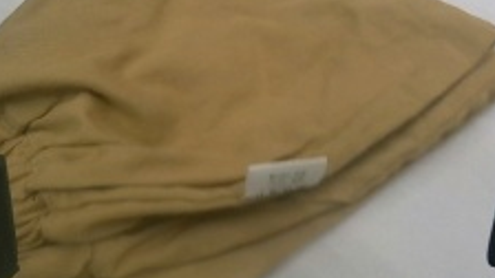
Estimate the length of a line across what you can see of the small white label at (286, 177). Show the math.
True span ≈ 2.7 cm
Endpoints: (246, 182), (326, 173)
Span in pixels = √((326 - 246)² + (182 - 173)²) = 81 px
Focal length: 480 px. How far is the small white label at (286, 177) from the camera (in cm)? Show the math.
Distance = focal length × true span / span in pixels = 480 × 2.7 / 81 = 16.0 cm
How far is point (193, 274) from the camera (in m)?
0.17
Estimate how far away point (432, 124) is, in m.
0.18
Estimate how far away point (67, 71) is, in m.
0.18
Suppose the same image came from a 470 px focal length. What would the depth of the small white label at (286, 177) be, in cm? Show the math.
Distance = focal length × true span / span in pixels = 470 × 2.7 / 81 = 15.7 cm
